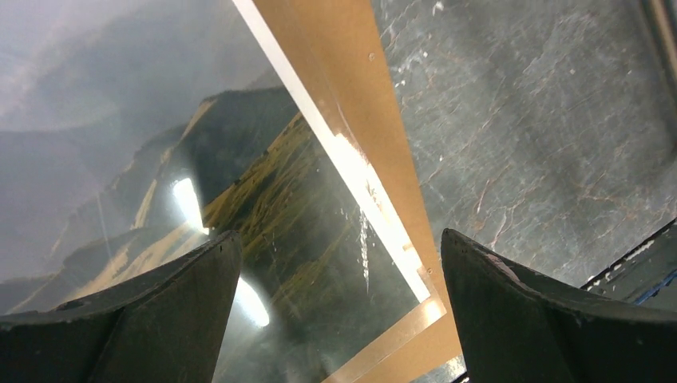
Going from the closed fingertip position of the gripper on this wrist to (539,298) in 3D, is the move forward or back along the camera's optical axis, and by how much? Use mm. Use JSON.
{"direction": "back", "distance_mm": 74}

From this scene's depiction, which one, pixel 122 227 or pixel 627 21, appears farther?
pixel 627 21

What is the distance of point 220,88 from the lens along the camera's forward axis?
245 mm

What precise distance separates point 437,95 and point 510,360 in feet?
0.821

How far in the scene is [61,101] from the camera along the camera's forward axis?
21.7cm

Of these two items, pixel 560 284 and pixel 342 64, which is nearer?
pixel 560 284

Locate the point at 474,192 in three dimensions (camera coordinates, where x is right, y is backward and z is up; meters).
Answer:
(0.123, -0.323, 0.000)

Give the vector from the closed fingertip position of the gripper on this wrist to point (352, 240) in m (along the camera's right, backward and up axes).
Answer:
(0.009, -0.141, -0.022)

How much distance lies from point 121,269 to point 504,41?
1.197ft

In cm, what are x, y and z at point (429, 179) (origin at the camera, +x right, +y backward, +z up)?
(7.6, -30.7, 1.2)

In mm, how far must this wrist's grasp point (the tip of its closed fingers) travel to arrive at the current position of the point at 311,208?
130

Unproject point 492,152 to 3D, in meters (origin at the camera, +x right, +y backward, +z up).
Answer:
(0.140, -0.324, 0.038)

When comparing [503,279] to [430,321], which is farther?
[430,321]

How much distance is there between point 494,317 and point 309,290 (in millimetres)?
207

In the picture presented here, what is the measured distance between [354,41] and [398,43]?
0.131ft

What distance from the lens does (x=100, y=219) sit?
0.762 ft

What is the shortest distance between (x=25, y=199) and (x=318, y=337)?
0.230 meters

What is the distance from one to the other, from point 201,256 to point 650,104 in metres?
0.485

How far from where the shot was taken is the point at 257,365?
0.916 feet

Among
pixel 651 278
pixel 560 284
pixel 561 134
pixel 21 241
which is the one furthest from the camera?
pixel 651 278

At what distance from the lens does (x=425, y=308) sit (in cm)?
32.0

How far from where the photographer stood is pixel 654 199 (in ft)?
1.313

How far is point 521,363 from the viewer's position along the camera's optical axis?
81 mm

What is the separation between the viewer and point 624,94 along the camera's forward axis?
365mm

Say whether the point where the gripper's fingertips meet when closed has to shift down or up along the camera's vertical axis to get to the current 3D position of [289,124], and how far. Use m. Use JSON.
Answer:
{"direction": "up", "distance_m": 0.071}

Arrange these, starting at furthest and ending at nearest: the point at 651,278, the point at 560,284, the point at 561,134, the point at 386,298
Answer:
the point at 651,278 → the point at 561,134 → the point at 386,298 → the point at 560,284

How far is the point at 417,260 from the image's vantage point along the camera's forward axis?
1.021 ft
